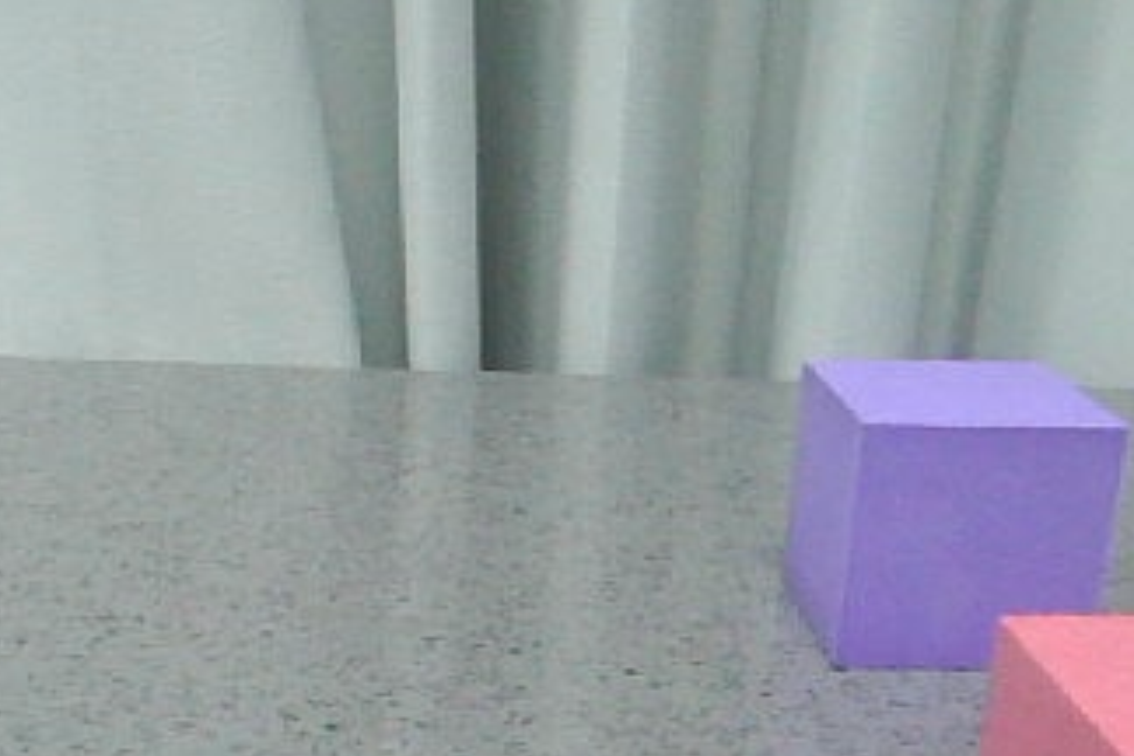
[request] What's the minimum gripper opening that fits around the purple cube? No need to be exact.
[reply] My estimate is 8 cm.
